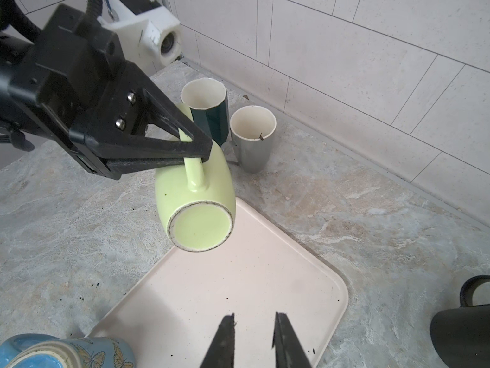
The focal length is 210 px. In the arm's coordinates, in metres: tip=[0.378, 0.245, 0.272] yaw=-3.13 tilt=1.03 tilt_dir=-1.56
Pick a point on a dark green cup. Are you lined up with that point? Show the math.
Dark green cup: pixel (207, 112)
Where the gripper would land if lowered vertically: (251, 343)
Offset right in the image ≈ -0.080 m
Offset up in the image ≈ 0.324 m
Image right, in the arm's axes = (cos(yaw), sin(yaw)) = (cos(-3.13), sin(-3.13)) = (-1.000, -0.012)
Image up, in the arm's axes = (-sin(yaw), cos(yaw)) = (0.012, -1.000)
Move = offset right × image right + offset up × image up = -0.080 × (-1.000, -0.012) + 0.324 × (0.012, -1.000) = (0.084, -0.323) m
New position = tip + move = (0.378, 0.245) + (0.084, -0.323) = (0.462, -0.078) m
Distance to move = √(0.084² + (-0.323)²) = 0.334 m
Lined up (within 0.02 m)? 0.334 ≥ 0.02, so no
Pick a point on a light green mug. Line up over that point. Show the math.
Light green mug: pixel (194, 197)
Where the gripper would land if lowered vertically: (251, 343)
Offset right in the image ≈ -0.041 m
Offset up in the image ≈ 0.076 m
Image right, in the arm's axes = (cos(yaw), sin(yaw)) = (cos(-3.13), sin(-3.13)) = (-1.000, -0.012)
Image up, in the arm's axes = (-sin(yaw), cos(yaw)) = (0.012, -1.000)
Move = offset right × image right + offset up × image up = -0.041 × (-1.000, -0.012) + 0.076 × (0.012, -1.000) = (0.042, -0.076) m
New position = tip + move = (0.378, 0.245) + (0.042, -0.076) = (0.420, 0.169) m
Distance to move = √(0.042² + (-0.076)²) = 0.087 m
Lined up before moving (within 0.02 m)? 0.087 ≥ 0.02, so no
